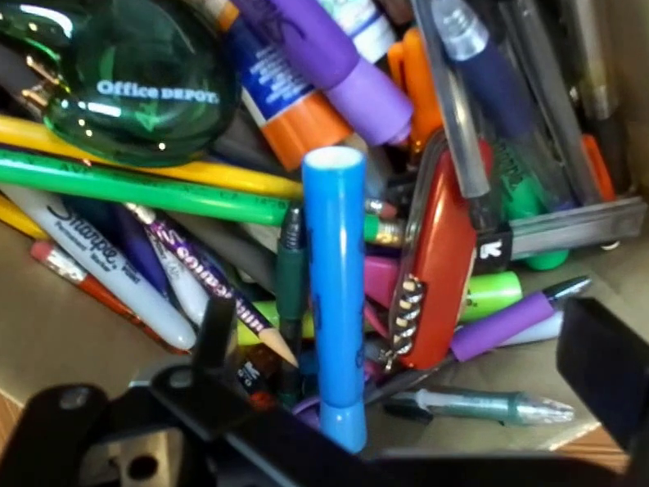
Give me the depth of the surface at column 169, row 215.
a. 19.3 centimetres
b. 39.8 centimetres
a. 19.3 centimetres

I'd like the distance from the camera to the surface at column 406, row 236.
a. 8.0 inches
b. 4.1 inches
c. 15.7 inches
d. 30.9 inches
a. 8.0 inches

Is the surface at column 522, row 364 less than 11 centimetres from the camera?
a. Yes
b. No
b. No

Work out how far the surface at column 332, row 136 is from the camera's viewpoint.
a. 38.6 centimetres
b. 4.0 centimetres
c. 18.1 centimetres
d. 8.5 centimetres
c. 18.1 centimetres

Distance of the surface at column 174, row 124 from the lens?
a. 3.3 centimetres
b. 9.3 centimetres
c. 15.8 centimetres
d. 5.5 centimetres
c. 15.8 centimetres

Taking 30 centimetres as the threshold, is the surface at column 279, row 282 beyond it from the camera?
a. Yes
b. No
b. No

